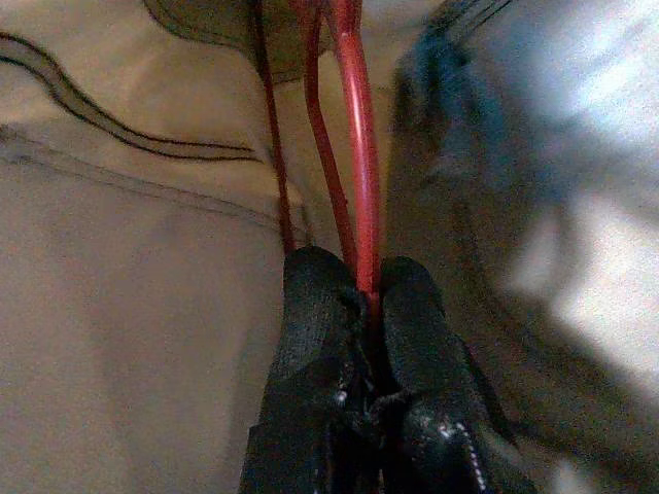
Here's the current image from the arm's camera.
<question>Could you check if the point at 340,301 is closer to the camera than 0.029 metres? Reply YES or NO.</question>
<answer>NO</answer>
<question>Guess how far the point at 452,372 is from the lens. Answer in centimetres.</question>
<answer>The camera is 6.1 centimetres from the point at 452,372.</answer>
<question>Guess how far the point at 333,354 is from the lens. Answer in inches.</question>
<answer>Estimated at 2.4 inches.</answer>
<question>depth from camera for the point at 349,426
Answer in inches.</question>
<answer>Somewhere near 2.2 inches.</answer>
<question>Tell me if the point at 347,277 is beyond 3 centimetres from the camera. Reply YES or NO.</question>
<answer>YES</answer>
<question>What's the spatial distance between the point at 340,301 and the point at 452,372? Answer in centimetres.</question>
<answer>Around 2.1 centimetres, point to point.</answer>
